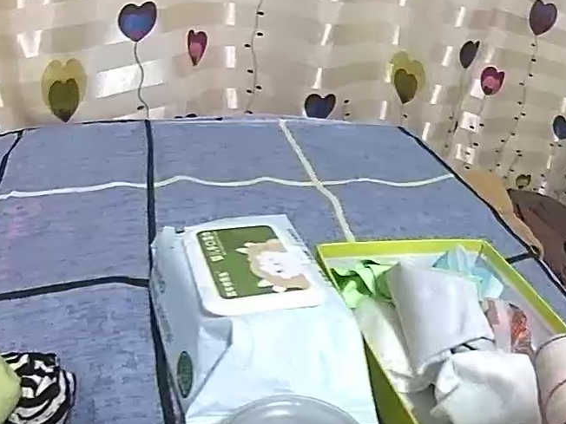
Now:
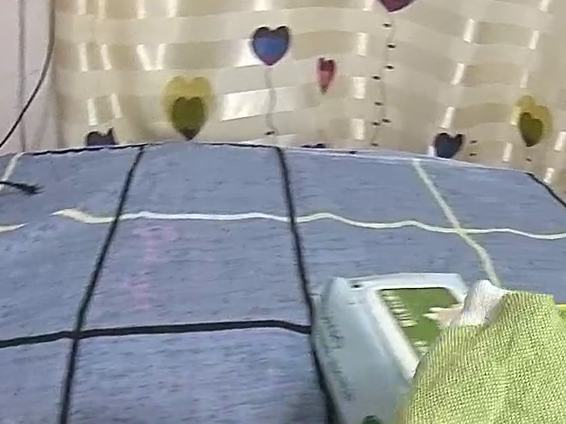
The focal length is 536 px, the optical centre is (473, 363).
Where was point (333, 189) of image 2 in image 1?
[192, 153]
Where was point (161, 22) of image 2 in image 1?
[38, 9]
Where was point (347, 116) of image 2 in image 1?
[220, 86]
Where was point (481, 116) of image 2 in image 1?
[353, 75]
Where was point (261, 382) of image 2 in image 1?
[98, 334]
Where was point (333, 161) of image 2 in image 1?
[197, 128]
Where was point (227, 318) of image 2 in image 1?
[74, 279]
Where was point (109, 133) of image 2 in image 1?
out of view
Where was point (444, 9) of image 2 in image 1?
out of view
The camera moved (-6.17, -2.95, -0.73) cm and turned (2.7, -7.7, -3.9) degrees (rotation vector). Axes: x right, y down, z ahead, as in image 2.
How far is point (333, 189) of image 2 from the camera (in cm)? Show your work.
Match in image 1: (192, 153)
Lens distortion: too large to triangulate
Depth by eye: about 50.4 cm
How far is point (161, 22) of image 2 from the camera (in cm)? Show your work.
Match in image 1: (38, 9)
Lens distortion: too large to triangulate
Depth by eye: about 41.2 cm
